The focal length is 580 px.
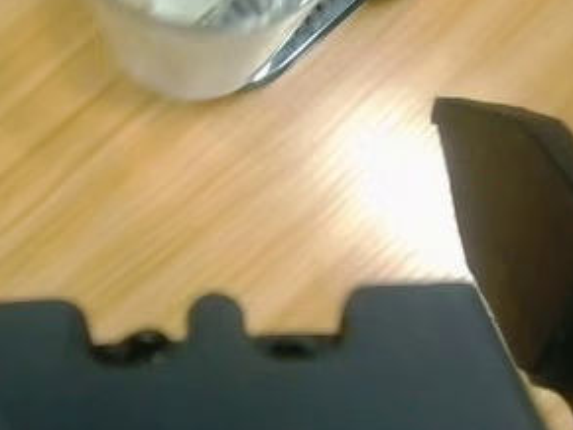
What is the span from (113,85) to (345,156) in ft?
0.314

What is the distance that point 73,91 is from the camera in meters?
0.214

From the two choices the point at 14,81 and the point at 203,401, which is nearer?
the point at 203,401

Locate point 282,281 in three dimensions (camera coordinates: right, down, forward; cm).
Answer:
(-0.2, 2.5, 23.1)

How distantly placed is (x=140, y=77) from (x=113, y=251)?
6.6cm

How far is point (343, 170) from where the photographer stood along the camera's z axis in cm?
23.7

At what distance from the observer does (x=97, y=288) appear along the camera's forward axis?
21.6 centimetres

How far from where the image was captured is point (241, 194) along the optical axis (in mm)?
228

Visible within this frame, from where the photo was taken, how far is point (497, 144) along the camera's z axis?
0.339ft

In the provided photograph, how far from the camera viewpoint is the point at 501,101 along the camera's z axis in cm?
25.1

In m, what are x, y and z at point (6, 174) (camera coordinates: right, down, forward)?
(-0.105, -0.015, 0.209)

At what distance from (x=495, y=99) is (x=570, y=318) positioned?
180 millimetres

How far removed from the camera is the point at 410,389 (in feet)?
0.169

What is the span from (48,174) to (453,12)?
0.176 m

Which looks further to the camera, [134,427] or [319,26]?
[319,26]

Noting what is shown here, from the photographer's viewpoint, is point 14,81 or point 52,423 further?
point 14,81

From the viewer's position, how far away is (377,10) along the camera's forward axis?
0.789 feet

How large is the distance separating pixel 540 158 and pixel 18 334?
7.6 centimetres

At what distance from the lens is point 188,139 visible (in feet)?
0.733

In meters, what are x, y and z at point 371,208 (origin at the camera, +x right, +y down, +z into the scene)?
(0.033, -0.003, 0.239)

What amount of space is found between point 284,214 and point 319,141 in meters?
0.032
